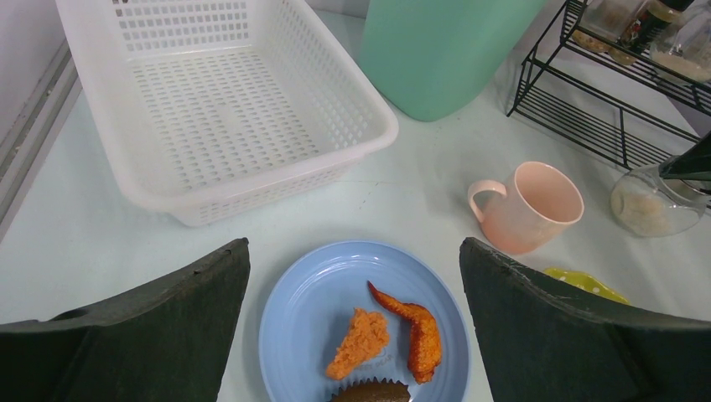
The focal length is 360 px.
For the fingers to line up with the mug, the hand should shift 19cm to the right.
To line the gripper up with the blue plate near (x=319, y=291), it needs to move 4cm to the left.
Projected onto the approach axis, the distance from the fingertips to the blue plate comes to 8cm.
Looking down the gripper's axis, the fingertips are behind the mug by 16cm.
